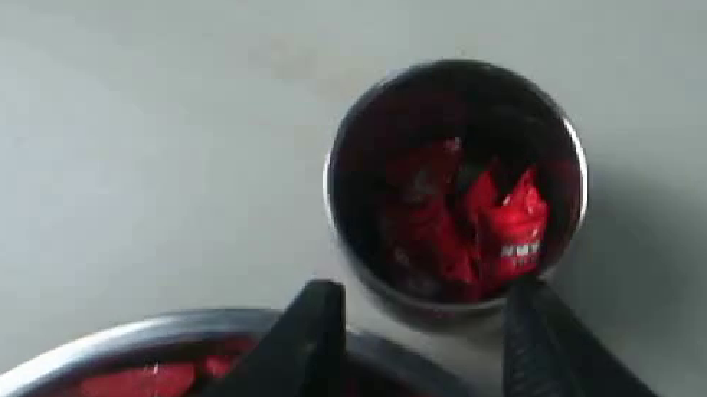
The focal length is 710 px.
Q1. Does the bright red candy @ 136,394 appear on the right-hand side relative to the gripper?
A1. no

Q2. What distance separates the bright red candy @ 136,394 from the camera? Round it. Tell me briefly.
A2. The depth of the bright red candy @ 136,394 is 21 cm.

Q3. To point my fingers straight at the bright red candy @ 136,394, up or down in my image? Use a full sentence.
A3. In this camera frame, the fingers aim at the bright red candy @ 136,394 once they move down.

